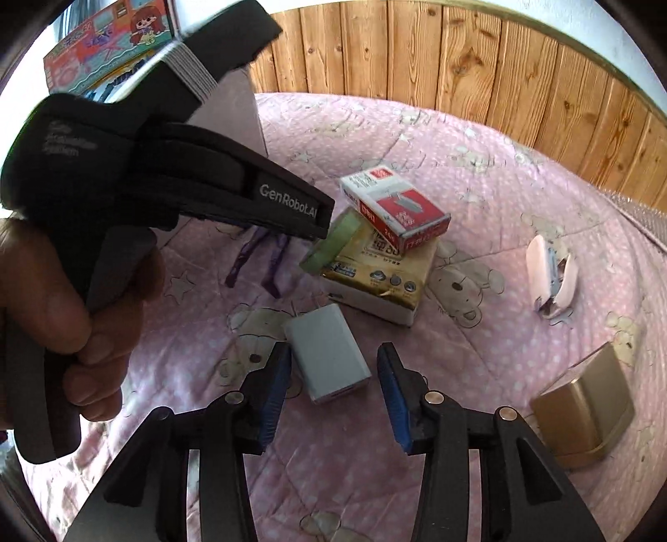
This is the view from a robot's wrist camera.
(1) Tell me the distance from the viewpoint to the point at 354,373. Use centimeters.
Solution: 10.8cm
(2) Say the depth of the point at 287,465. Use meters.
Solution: 0.100m
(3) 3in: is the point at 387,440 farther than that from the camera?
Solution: yep
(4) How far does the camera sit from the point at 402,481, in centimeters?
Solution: 9.2cm
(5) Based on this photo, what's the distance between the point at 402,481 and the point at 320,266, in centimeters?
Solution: 12.0cm
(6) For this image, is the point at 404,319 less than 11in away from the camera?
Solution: yep
